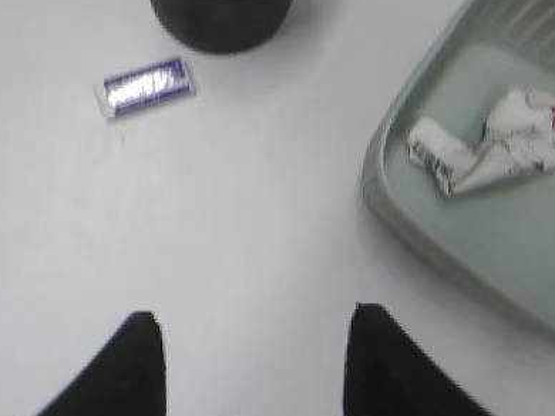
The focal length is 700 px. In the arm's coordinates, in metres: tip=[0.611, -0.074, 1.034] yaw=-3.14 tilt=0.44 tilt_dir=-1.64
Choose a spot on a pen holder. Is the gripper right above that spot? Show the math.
Pen holder: pixel (224, 22)
Spot straight below the gripper: (233, 271)
Error right in the picture ≈ -0.006 m
Error up in the picture ≈ 0.120 m
Picture right, in the arm's axes = (cos(yaw), sin(yaw)) = (cos(-3.14), sin(-3.14)) = (-1.000, -0.002)
Picture up, in the arm's axes = (-sin(yaw), cos(yaw)) = (0.002, -1.000)
Move = error right * picture right + error up * picture up = -0.006 * (-1.000, -0.002) + 0.120 * (0.002, -1.000) = (0.006, -0.120) m
New position = tip + move = (0.611, -0.074) + (0.006, -0.120) = (0.617, -0.194) m
Length of the move = sqrt(0.006^2 + (-0.120)^2) = 0.120 m
Lined up (within 0.02 m)? 0.120 >= 0.02, so no
